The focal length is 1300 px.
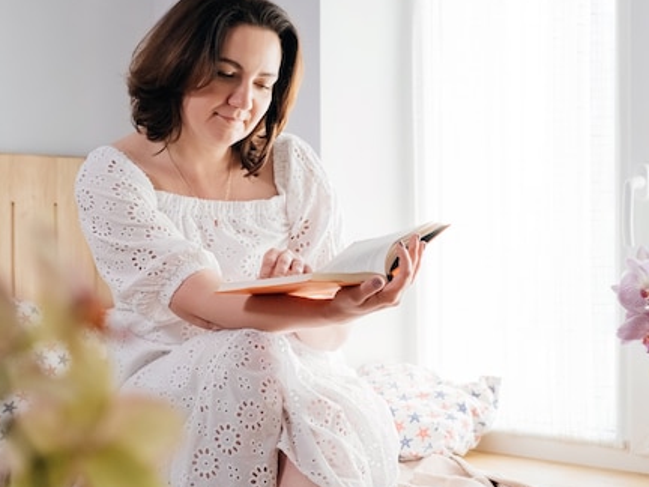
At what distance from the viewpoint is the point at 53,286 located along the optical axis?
236 millimetres

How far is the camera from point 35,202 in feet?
10.8

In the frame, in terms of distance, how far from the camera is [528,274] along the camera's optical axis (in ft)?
10.2

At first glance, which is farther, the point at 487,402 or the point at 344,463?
the point at 487,402

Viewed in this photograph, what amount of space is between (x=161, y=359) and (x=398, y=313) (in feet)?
4.18

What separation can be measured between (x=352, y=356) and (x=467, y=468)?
742mm

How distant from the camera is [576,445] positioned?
3.00 metres

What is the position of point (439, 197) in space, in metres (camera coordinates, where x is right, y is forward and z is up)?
(0.29, 3.32, 0.12)

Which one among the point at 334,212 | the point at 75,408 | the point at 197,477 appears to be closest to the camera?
the point at 75,408

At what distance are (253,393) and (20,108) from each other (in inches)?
61.6

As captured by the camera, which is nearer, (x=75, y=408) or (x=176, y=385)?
(x=75, y=408)

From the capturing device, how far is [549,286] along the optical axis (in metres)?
3.06

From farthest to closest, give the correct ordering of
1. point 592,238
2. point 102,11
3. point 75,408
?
1. point 102,11
2. point 592,238
3. point 75,408

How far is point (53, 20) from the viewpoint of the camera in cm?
340

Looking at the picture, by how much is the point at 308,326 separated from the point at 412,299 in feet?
4.31

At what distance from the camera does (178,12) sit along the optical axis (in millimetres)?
2264

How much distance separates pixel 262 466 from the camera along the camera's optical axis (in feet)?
6.62

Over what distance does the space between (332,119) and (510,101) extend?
0.43 meters

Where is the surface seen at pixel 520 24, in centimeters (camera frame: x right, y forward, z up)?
(47, 311, 52)

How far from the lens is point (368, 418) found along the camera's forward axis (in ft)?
7.08

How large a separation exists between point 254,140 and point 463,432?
2.89ft

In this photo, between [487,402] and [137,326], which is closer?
[137,326]

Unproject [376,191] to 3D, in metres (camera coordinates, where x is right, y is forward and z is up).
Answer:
(0.13, 3.32, 0.13)
